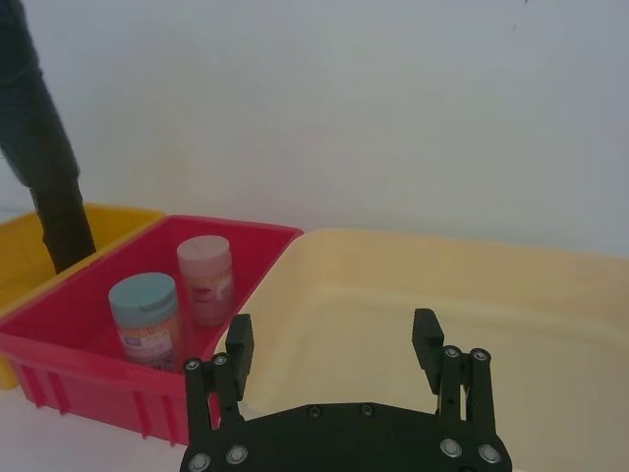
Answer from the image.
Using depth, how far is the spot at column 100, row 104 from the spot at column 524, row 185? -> 54.2 centimeters
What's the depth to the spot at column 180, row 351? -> 32.3 centimeters
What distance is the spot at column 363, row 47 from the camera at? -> 40.7 centimeters
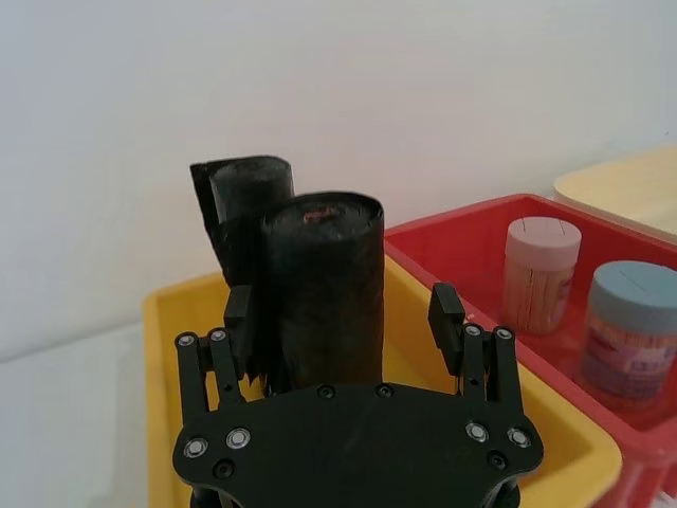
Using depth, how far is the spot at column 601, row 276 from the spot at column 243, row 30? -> 34.5 centimeters
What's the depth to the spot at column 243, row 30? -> 36.1 centimeters
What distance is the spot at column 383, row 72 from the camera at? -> 42.2 centimeters
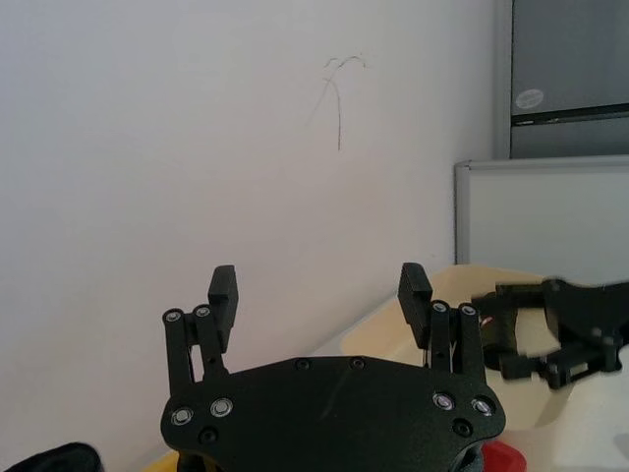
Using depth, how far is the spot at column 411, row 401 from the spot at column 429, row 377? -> 1.2 centimeters
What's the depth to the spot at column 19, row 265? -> 30.1 centimeters
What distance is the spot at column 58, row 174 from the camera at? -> 31.5 centimeters
